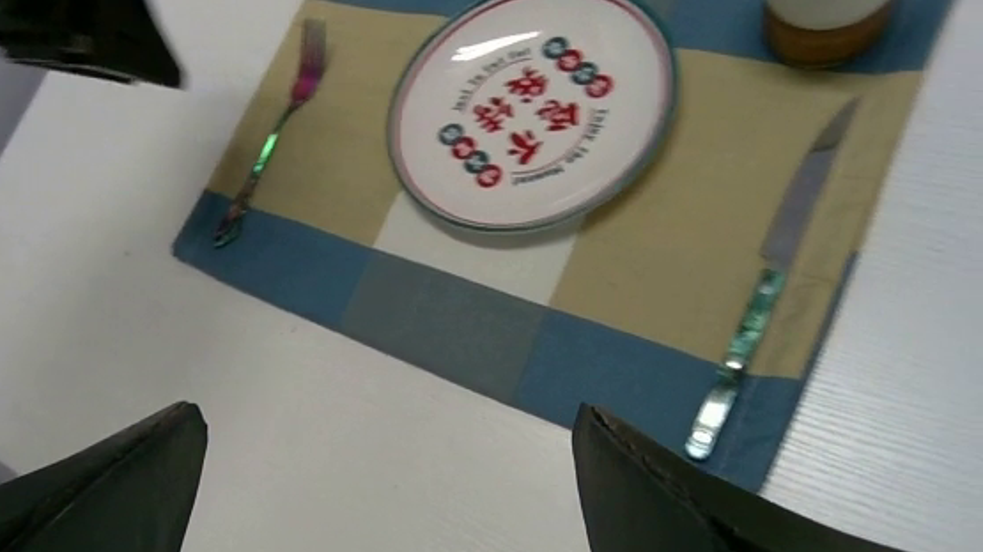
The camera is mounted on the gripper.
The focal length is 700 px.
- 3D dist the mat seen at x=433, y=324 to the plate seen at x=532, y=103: 7 inches
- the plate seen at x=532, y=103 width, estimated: 8 inches
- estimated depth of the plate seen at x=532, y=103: 19 inches
